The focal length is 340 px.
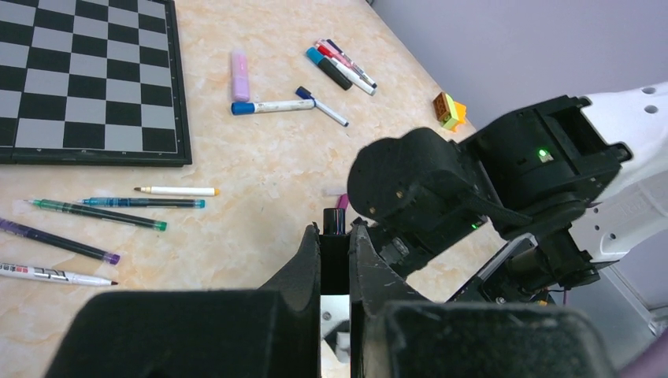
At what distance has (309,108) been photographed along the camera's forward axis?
57.1 centimetres

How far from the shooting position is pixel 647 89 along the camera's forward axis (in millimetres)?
236

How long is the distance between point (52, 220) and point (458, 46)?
85.8cm

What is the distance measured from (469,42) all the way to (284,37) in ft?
1.487

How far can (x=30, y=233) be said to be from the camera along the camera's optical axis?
0.303 metres

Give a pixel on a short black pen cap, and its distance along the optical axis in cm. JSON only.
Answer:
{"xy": [335, 219], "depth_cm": 13.9}

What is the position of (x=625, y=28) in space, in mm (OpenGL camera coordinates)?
(522, 292, -614)

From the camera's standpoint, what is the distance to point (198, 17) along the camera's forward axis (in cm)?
57.2

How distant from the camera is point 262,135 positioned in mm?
497

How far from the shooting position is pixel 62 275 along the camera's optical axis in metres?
0.297

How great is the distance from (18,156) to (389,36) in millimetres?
777

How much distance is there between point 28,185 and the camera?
0.328 metres

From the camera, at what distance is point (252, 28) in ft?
2.043

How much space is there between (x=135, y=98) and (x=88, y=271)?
0.211 metres

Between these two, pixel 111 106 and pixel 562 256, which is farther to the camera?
pixel 562 256

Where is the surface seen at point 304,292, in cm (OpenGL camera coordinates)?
(-0.8, -2.4, -7.9)

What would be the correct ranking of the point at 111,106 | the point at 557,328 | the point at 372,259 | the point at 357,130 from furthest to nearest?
the point at 357,130 → the point at 111,106 → the point at 372,259 → the point at 557,328

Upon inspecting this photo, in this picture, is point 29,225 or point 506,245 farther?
point 506,245
